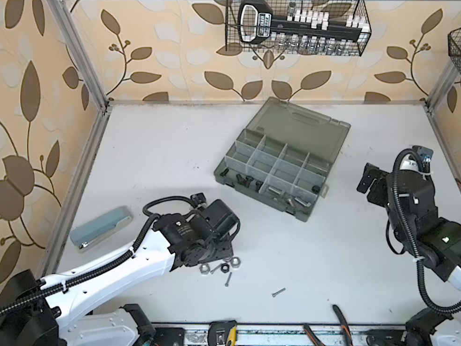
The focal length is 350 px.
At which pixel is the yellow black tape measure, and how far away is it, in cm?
(220, 332), 74.7 cm
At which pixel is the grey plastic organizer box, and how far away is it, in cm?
(283, 156), 106.9 cm
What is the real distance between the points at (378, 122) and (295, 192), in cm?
42.1
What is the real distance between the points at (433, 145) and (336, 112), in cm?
32.4
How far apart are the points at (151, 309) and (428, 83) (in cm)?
111.2
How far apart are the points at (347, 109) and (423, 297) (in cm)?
78.5
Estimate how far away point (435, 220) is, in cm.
58.1
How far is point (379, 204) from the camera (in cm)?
70.4
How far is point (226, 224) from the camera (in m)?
0.64
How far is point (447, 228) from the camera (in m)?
0.57
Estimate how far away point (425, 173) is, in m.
0.63
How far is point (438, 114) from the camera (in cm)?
125.4
